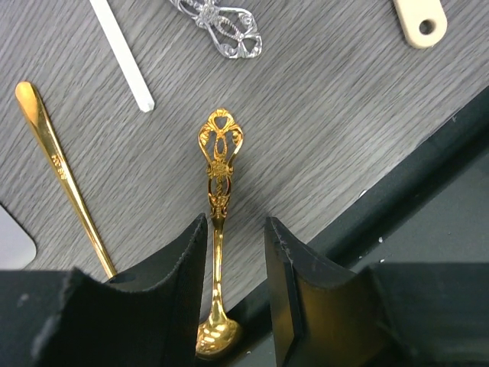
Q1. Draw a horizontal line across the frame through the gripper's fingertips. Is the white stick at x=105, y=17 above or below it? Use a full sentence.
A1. The white stick at x=105, y=17 appears above the gripper's fingertips in the frame.

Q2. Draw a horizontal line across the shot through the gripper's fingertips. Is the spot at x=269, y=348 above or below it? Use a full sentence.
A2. The spot at x=269, y=348 appears below the gripper's fingertips in the shot.

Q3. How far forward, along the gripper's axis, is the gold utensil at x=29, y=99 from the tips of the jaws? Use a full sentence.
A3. Measured along the approach axis, the fingertips are short of the gold utensil at x=29, y=99 by 5 centimetres.

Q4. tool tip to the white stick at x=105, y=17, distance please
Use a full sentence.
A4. The gap between the jaw tips and the white stick at x=105, y=17 is about 11 centimetres.

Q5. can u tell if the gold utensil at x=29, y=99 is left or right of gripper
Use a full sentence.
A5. The gold utensil at x=29, y=99 lies to the gripper's left.

